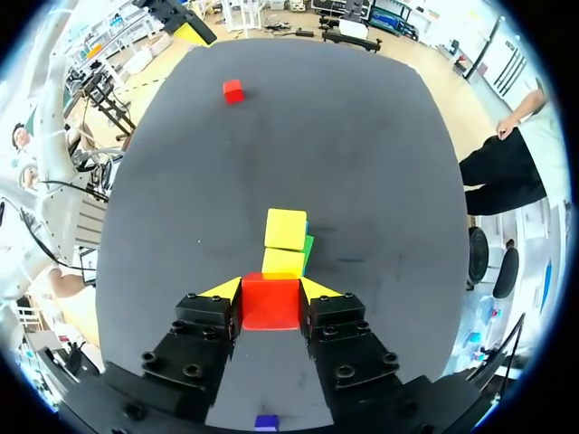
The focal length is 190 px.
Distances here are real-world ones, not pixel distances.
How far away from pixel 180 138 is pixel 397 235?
1.212ft

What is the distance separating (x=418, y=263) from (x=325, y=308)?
0.239 metres

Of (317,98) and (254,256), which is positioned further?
(317,98)

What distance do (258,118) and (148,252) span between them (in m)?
0.267

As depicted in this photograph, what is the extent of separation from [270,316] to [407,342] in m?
0.257

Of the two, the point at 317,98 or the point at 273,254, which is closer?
the point at 273,254

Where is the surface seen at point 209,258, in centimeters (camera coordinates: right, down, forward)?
(-8.6, 6.1, 22.8)

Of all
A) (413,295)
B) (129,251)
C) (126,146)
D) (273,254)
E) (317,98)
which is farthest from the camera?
(126,146)

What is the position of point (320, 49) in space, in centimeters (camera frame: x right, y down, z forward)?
(10.8, -40.0, 33.8)

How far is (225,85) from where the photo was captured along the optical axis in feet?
0.885

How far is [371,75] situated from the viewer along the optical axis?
310 mm

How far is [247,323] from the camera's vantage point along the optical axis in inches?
3.64

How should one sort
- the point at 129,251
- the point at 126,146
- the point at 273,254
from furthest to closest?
the point at 126,146 → the point at 129,251 → the point at 273,254

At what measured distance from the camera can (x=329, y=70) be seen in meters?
0.312

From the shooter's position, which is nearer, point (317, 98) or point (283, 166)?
point (283, 166)

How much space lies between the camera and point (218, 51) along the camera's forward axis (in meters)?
0.352

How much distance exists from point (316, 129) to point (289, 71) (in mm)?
166

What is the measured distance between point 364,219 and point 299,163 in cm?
11.6

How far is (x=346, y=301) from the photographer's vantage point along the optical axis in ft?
0.230

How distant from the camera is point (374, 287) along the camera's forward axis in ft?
0.692

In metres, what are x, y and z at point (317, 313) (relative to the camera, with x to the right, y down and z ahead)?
(0.015, 0.040, 0.065)

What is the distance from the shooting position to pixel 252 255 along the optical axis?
228mm

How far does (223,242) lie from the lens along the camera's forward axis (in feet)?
0.764
